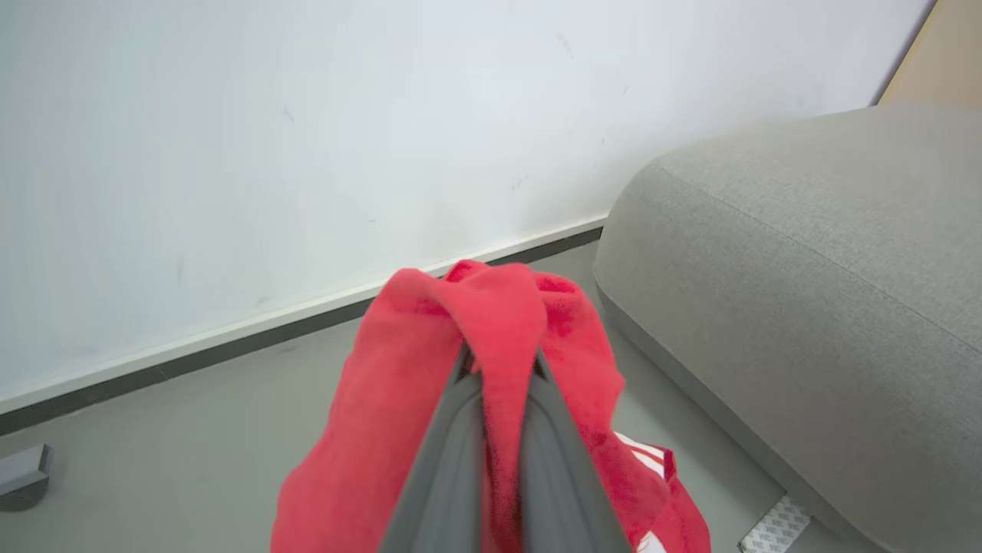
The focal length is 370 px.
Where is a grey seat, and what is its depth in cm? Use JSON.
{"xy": [805, 292], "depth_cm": 38.4}
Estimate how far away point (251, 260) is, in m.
0.567
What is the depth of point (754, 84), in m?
0.887
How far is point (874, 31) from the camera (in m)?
0.999
